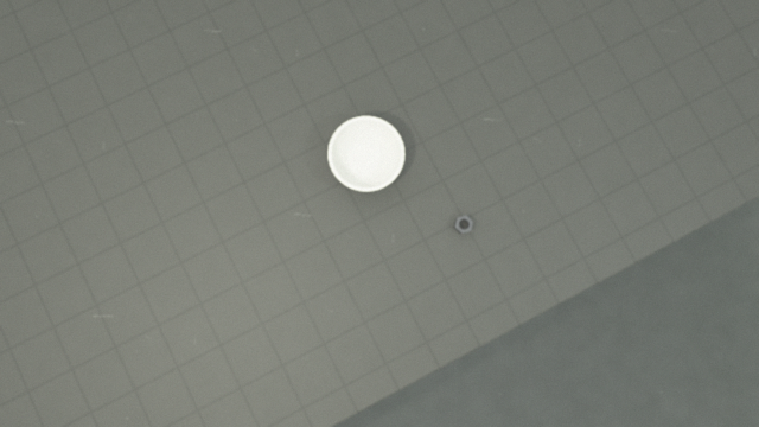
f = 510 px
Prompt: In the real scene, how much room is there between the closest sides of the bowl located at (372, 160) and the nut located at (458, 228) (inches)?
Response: 3in

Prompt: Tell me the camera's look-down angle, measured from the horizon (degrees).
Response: 83°

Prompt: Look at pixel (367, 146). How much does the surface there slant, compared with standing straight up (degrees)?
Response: 88°

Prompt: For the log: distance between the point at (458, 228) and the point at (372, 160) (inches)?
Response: 5in

